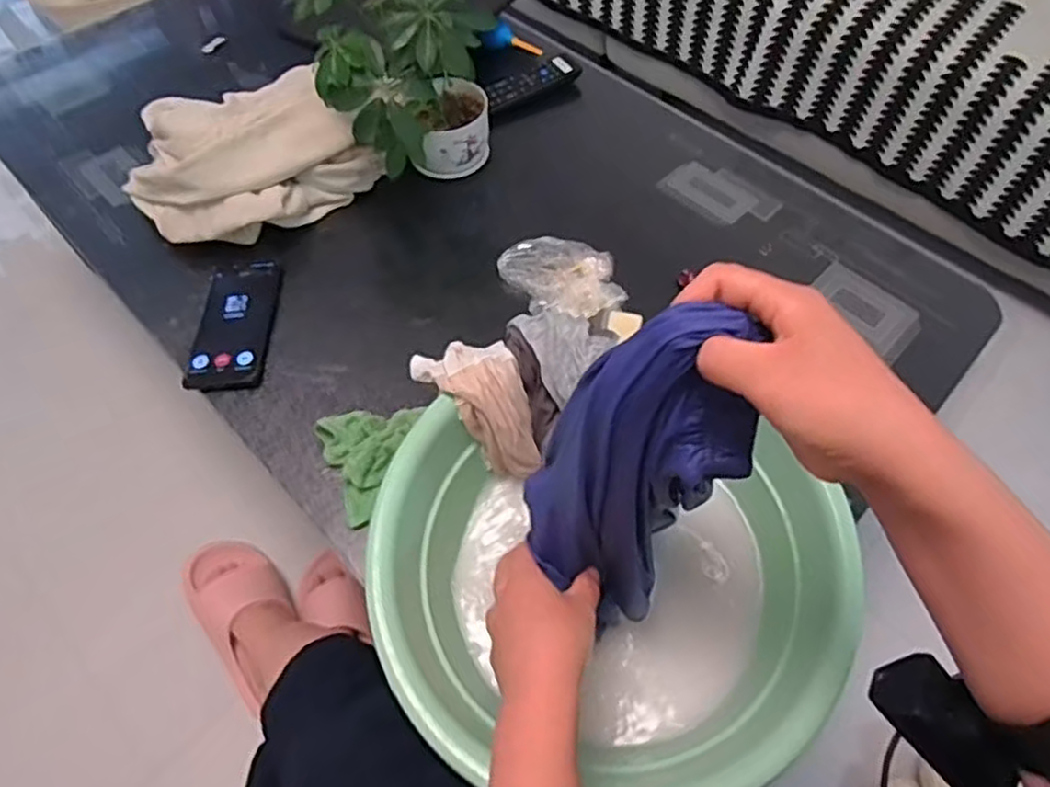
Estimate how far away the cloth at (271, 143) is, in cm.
84.3
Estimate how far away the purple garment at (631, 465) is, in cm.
42.3
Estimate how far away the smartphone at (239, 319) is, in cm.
76.4
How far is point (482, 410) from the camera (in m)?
0.562
